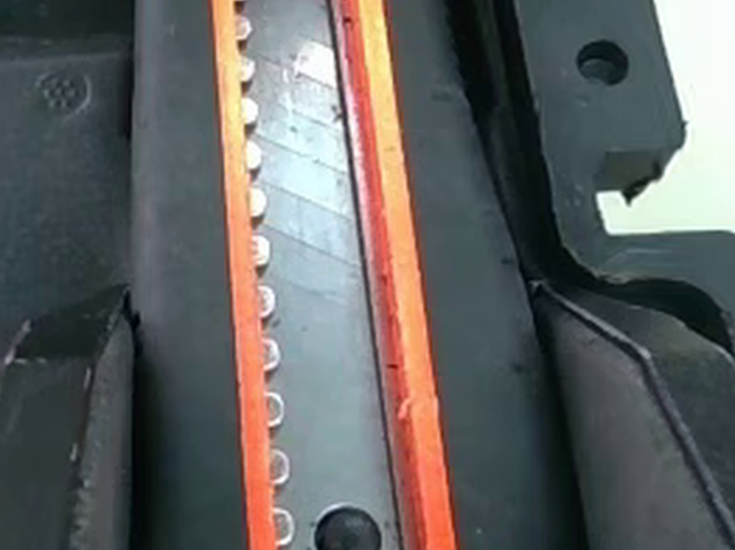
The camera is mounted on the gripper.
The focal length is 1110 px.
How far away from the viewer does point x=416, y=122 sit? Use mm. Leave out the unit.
95
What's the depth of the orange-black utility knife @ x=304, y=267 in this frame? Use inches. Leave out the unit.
3.7
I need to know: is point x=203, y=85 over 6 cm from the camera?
yes
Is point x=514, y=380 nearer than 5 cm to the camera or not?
no
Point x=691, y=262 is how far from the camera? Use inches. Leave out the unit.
4.1
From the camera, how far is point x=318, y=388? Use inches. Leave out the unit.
3.5
